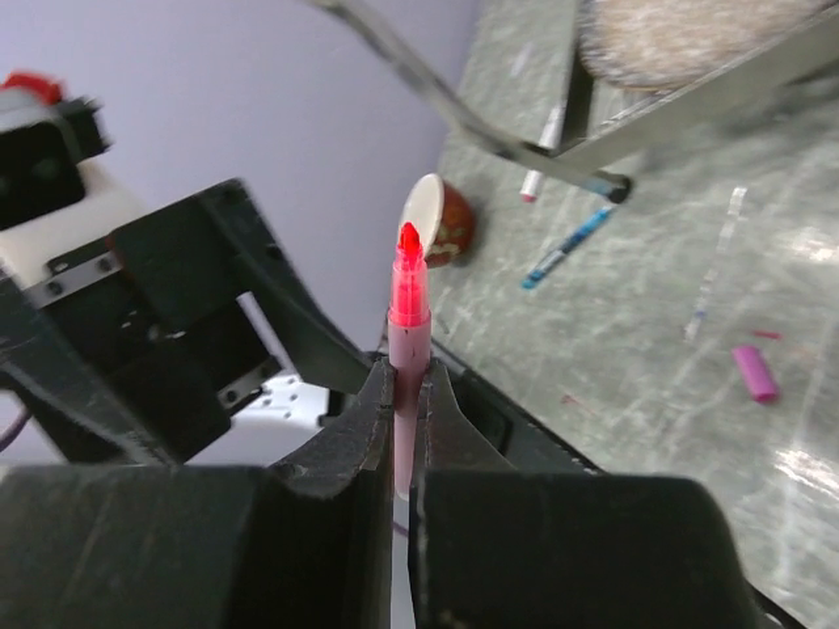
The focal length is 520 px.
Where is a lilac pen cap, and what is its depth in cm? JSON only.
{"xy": [758, 380], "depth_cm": 28.0}
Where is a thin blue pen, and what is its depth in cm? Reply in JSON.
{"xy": [548, 262], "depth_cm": 47.4}
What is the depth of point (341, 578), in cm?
6.1
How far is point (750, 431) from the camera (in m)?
0.287
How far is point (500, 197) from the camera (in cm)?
58.6
